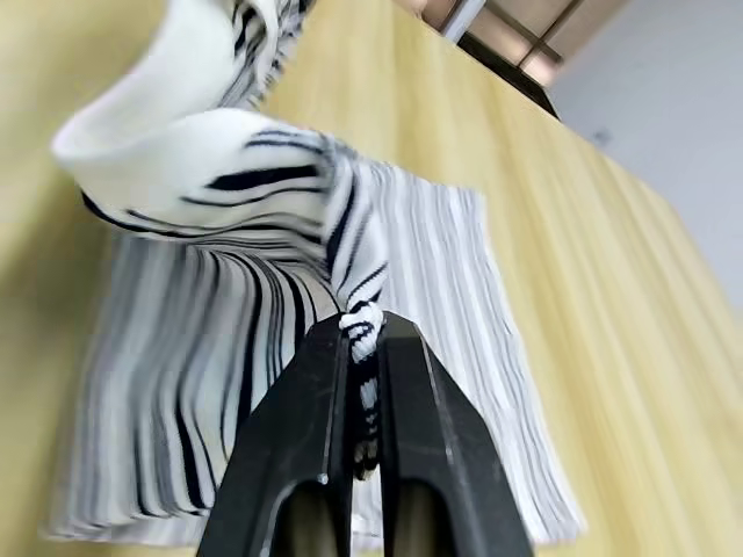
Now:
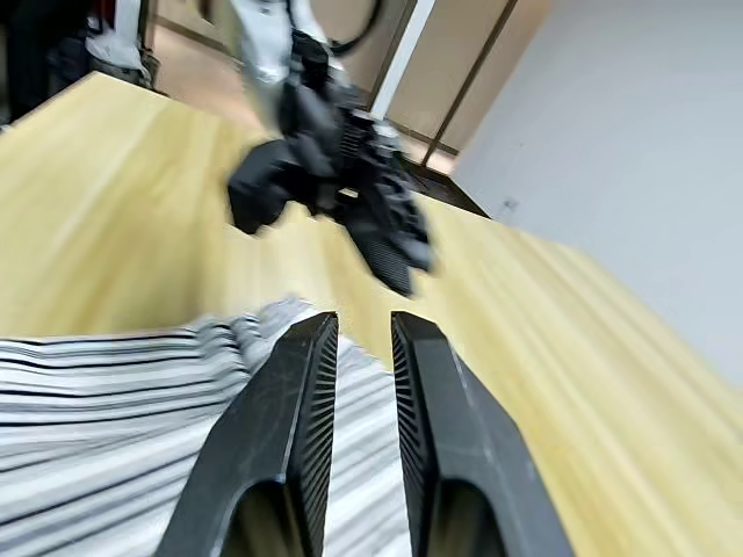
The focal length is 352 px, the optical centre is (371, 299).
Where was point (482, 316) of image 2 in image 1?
[538, 224]
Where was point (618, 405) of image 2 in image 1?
[644, 341]
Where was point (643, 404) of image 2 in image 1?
[670, 349]
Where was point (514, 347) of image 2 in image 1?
[562, 261]
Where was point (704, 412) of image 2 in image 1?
[726, 377]
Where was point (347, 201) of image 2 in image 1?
moved
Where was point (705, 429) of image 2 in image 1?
[721, 391]
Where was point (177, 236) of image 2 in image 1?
hidden
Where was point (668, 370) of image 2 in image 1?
[707, 332]
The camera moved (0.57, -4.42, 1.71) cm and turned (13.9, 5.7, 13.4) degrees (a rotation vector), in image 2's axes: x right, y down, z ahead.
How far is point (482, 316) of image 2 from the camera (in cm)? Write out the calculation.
Same point in image 1: (538, 224)
Lens distortion: small
Without the rotation = (538, 224) rotated by (-13.9, -5.7, -13.4) degrees = (482, 281)
Shift in y = 281 - 316 = -35 px
Pixels from centre = 281 - 299 = -18 px
Depth = (focal length * move down - pixels from centre * move ahead) / shift = (352 * (-4.42) - (-18) * 1.71) / (-35) = (-1555.84 - (-30.78)) / (-35) = -1525.06 / (-35) = 43.6 cm
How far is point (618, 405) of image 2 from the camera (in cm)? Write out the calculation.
Same point in image 1: (644, 341)
Lens distortion: small
Without the rotation = (644, 341) rotated by (-13.9, -5.7, -13.4) degrees = (612, 365)
Shift in y = 365 - 405 = -40 px
Pixels from centre = 365 - 299 = 66 px
Depth = (focal length * move down - pixels from centre * move ahead) / shift = (352 * (-4.42) - 66 * 1.71) / (-40) = (-1555.84 - 112.86) / (-40) = -1668.7 / (-40) = 41.7 cm
